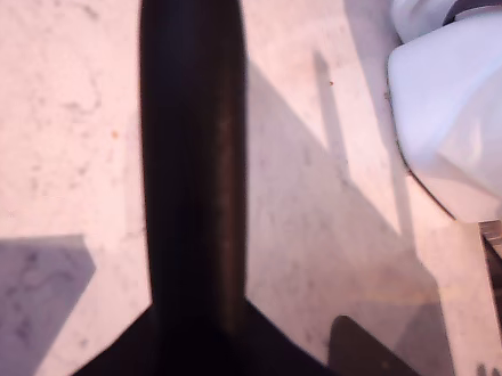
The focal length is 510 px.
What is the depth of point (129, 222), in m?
0.170
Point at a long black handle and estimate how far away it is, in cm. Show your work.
Position in the image: (191, 41)
Edge pixels: (142, 120), (244, 119)
Span in pixels = √((244 - 142)² + (120 - 119)²) = 102 px
Physical span ≈ 1.6 cm
Distance = focal length × physical span / span in pixels = 510 × 1.6 / 102 = 8.0 cm
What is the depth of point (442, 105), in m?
0.412
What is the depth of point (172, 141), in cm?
7.6
